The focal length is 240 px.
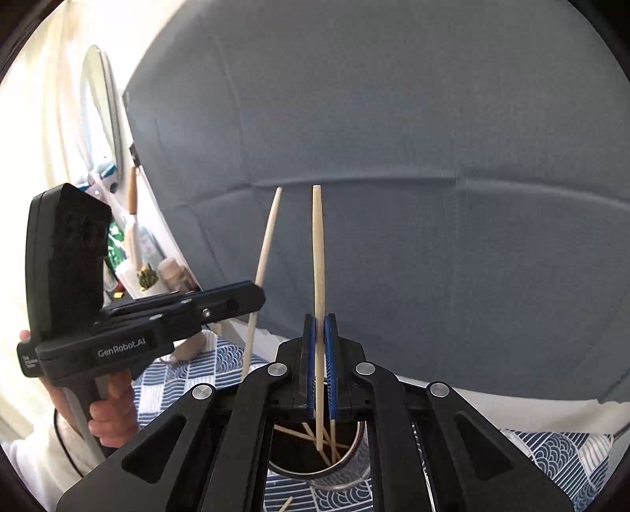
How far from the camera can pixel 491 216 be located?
143 millimetres

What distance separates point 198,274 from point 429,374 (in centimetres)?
53.7

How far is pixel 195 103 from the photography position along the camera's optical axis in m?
0.23

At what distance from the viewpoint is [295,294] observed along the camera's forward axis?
1.139ft

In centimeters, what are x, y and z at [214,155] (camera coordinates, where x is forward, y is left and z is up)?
(26.9, 12.7, 13.5)

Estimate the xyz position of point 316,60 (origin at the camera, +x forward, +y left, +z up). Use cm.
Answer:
(14.3, -0.1, 16.0)

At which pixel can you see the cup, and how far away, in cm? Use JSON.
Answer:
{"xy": [359, 445], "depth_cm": 15.4}

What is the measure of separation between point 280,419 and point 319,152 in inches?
7.65

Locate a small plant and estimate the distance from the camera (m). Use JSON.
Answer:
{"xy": [148, 276], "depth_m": 0.531}

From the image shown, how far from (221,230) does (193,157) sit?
4.85 inches

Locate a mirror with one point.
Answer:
[99, 110]

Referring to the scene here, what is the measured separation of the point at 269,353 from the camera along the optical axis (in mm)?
489

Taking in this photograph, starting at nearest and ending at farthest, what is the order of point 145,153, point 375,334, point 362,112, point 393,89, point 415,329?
point 393,89, point 362,112, point 415,329, point 375,334, point 145,153

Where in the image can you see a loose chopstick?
(286, 504)

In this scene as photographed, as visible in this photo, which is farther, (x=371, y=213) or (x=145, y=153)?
(x=145, y=153)

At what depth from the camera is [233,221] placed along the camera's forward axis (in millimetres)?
326

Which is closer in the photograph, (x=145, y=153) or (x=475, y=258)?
(x=475, y=258)

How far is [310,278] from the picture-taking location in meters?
0.30

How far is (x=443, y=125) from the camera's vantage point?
0.13 meters

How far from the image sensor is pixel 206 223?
0.38 meters

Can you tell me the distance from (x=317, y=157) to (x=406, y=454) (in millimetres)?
210
